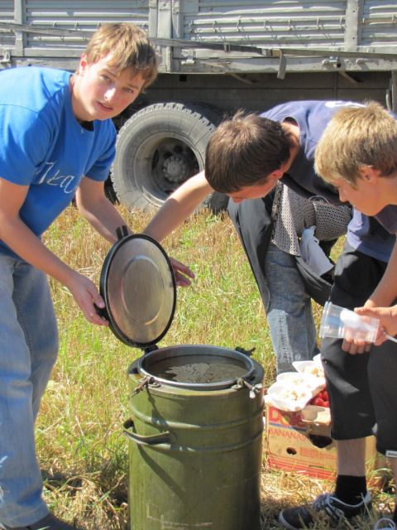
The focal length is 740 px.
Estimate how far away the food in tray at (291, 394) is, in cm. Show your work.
Endpoints: (279, 393), (307, 396)
True size ≈ 13.1 cm
Size in the image = √((307 − 279)² + (396 − 393)²) = 28 px
Depth = focal length × true size / size in the image = 740 × 13.1 / 28 = 346.2 cm
